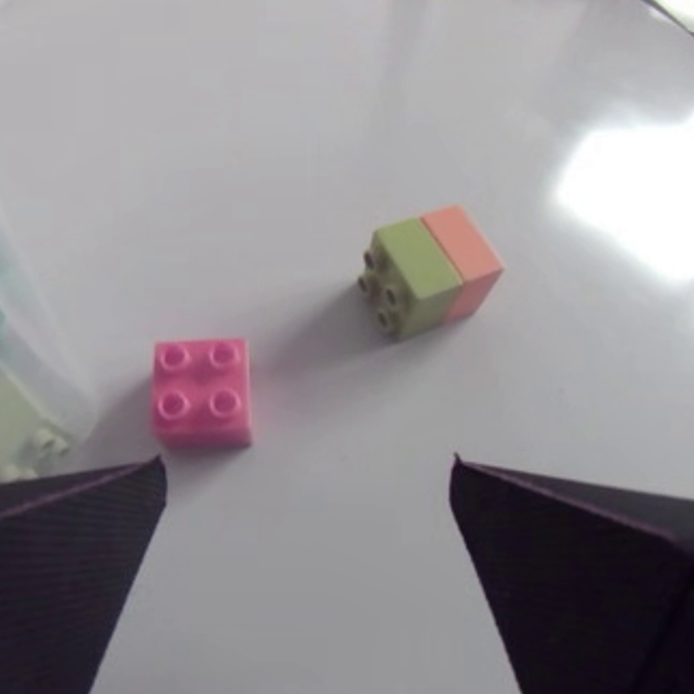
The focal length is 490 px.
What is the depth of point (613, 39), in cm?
34.1
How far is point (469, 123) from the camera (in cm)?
24.5
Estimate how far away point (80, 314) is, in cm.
18.1
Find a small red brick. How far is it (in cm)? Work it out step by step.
Pixel: (203, 392)
Edges: (151, 394), (250, 394)
Span in pixels = 250 - 151 = 99 px
True span ~ 3.1 cm
Distance from the camera = focal length * true span / span in pixels = 490 * 3.1 / 99 = 15.3 cm
